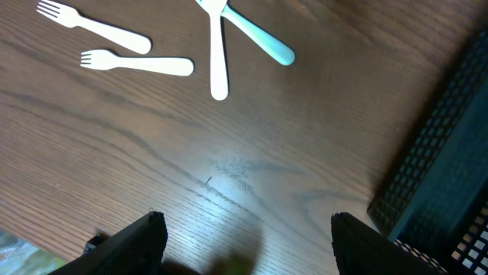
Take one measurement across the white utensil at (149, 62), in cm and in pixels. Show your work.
True size: about 16.1 cm
Opposite edges: (80, 58), (194, 66)
Size in the image = sqrt((194 - 80)^2 + (66 - 58)^2) = 114 px
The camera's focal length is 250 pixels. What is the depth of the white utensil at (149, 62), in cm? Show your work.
Depth = focal length * true size / size in the image = 250 * 16.1 / 114 = 35.3 cm
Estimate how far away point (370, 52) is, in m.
0.306
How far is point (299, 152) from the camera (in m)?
0.321
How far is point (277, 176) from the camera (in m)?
0.325
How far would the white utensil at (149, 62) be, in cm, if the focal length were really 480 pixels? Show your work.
Depth = focal length * true size / size in the image = 480 * 16.1 / 114 = 67.8 cm
